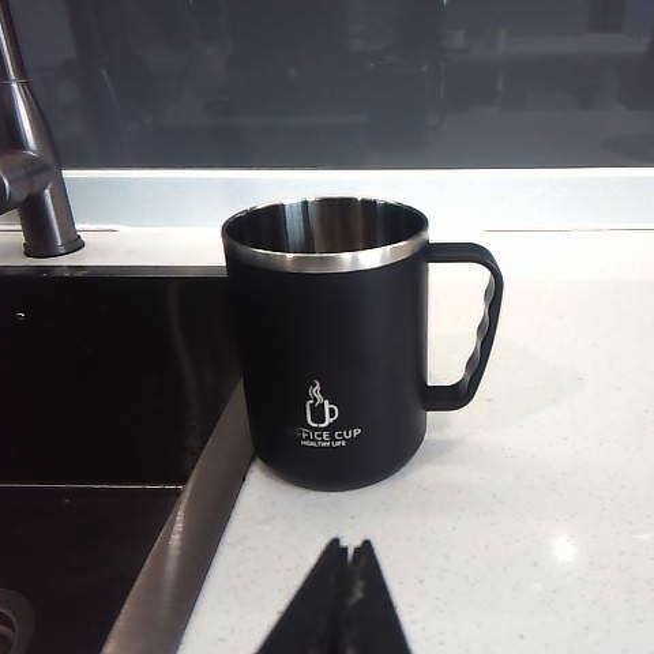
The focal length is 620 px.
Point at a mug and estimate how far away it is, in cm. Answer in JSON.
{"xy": [330, 354], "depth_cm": 23.4}
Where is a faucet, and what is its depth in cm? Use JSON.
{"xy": [15, 150], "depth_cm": 50.3}
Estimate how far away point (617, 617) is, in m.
0.211
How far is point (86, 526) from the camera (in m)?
0.467
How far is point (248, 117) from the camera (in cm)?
58.1
